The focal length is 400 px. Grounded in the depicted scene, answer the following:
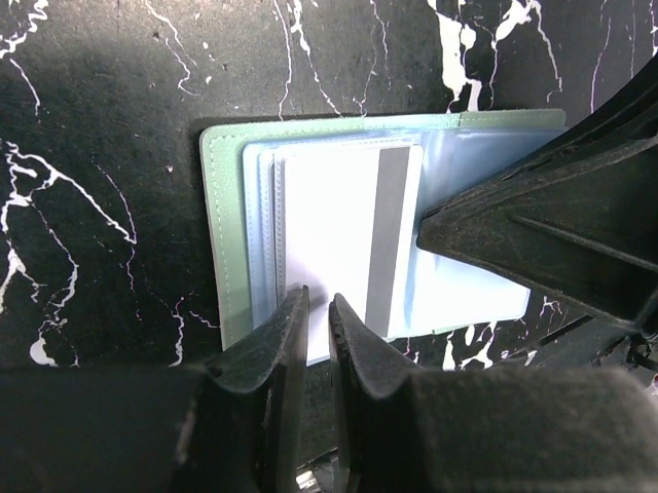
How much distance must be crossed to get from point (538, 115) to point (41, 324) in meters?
0.21

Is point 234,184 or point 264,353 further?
point 234,184

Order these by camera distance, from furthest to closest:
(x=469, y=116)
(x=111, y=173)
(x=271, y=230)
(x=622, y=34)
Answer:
(x=622, y=34) → (x=469, y=116) → (x=271, y=230) → (x=111, y=173)

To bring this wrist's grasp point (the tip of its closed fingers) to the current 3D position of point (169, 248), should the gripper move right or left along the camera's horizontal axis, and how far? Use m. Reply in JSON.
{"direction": "left", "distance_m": 0.049}

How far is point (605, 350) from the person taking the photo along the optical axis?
0.31 m

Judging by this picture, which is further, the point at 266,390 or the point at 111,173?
the point at 111,173

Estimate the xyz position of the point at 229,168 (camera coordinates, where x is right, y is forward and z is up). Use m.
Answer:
(-0.030, 0.132, 0.026)

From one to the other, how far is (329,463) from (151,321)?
135mm

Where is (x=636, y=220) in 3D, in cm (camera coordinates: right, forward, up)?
(10.2, 12.9, 0.9)

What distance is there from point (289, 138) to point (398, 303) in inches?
3.35

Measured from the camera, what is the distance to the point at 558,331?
269mm

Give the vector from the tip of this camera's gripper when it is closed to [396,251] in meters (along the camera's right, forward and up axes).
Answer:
(0.032, 0.013, 0.018)

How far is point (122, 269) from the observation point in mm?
131

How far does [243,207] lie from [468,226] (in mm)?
82

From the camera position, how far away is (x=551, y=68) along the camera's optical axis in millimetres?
178

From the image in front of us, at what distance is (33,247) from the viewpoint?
0.12 metres

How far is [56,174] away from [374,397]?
0.11m

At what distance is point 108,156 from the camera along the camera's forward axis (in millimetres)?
117

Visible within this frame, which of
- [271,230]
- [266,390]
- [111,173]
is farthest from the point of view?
[271,230]

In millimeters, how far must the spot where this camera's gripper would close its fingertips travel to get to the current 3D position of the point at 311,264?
13

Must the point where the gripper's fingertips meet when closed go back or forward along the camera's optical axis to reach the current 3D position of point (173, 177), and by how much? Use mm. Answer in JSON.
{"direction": "back", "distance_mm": 23}

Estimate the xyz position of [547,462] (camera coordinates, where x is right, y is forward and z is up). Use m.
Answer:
(0.017, 0.029, -0.016)

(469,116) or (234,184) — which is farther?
(469,116)

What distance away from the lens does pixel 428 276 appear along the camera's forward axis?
17.7cm

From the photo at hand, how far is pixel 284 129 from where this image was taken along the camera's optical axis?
13.5 centimetres

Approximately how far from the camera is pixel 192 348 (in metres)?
0.15

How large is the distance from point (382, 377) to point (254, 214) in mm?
83
